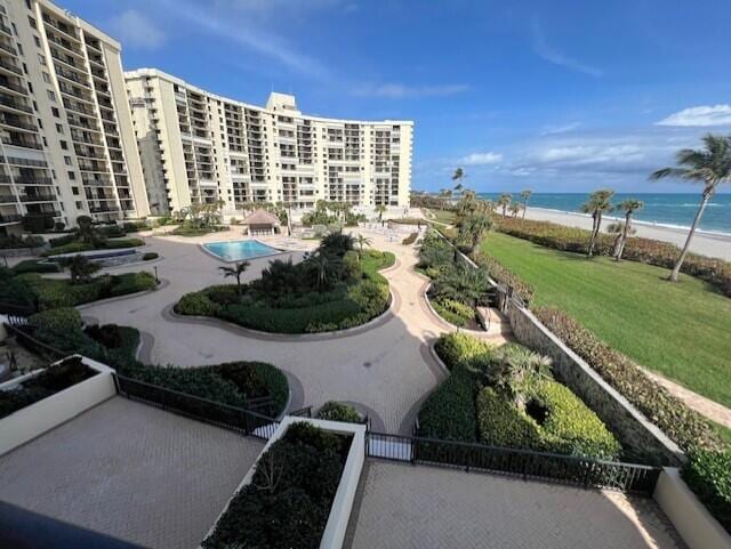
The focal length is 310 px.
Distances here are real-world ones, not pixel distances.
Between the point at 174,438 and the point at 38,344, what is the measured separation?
886 centimetres

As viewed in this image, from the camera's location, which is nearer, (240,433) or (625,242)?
(240,433)

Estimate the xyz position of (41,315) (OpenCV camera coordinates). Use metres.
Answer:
(-15.98, 2.03, 15.18)

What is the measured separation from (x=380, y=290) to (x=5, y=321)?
1899 cm

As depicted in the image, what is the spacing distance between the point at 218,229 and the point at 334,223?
19.6m

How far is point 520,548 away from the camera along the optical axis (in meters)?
6.15

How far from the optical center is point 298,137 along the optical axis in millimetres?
76750

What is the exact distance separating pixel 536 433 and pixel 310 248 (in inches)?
1367

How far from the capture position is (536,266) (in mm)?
30672

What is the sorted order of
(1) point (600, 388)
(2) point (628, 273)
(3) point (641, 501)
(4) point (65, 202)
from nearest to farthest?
(3) point (641, 501) → (1) point (600, 388) → (2) point (628, 273) → (4) point (65, 202)

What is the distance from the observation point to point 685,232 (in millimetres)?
55906

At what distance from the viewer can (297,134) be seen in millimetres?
76188

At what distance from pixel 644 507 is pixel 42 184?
2517 inches

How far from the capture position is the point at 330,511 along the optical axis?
18.6 feet

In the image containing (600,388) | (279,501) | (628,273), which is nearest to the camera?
(279,501)

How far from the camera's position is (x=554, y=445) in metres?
8.81

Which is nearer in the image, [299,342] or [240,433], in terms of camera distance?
[240,433]

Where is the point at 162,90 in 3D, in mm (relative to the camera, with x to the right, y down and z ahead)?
(-37246, -33784, 56500)

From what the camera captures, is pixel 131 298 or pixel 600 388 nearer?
pixel 600 388

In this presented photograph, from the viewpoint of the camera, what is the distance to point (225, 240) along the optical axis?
145 ft

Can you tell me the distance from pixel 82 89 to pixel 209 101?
72.1 ft

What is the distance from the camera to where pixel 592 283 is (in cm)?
2527

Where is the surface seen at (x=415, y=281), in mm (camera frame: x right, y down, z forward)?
(4329, 597, 26797)
